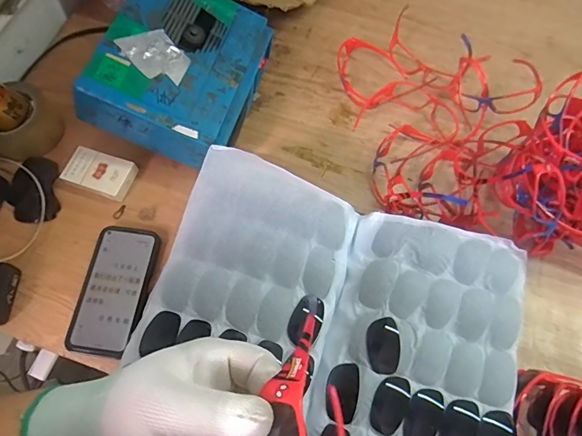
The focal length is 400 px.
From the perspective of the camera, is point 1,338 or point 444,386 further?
point 1,338

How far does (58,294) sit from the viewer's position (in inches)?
20.99

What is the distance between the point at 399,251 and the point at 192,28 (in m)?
0.417

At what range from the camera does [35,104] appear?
583 millimetres

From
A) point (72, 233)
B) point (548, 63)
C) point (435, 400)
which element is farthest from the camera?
point (548, 63)

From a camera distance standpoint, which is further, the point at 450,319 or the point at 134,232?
the point at 134,232

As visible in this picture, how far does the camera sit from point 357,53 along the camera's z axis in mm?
674

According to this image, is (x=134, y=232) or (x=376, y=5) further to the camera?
(x=376, y=5)

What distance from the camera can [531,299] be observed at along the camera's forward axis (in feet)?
1.759

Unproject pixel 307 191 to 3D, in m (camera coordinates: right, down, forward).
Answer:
(0.019, -0.030, 0.456)

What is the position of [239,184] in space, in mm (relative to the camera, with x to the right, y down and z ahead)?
(-56, -36, 432)

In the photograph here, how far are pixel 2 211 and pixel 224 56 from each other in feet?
1.259

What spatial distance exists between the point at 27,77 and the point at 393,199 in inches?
24.33

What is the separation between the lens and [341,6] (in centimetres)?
73.3

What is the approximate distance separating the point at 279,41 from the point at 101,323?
0.527 m

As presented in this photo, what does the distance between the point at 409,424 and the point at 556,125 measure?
0.377 meters

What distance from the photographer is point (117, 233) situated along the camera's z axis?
554 millimetres

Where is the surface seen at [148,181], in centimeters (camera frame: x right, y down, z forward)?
(-20.7, -5.3, 58.7)

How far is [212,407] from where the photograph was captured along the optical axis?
0.701 feet

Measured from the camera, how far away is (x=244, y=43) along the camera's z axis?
1.863ft

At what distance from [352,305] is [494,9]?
644 millimetres

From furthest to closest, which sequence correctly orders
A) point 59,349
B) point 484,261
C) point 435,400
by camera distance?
1. point 59,349
2. point 484,261
3. point 435,400

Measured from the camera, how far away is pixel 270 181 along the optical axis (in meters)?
0.445
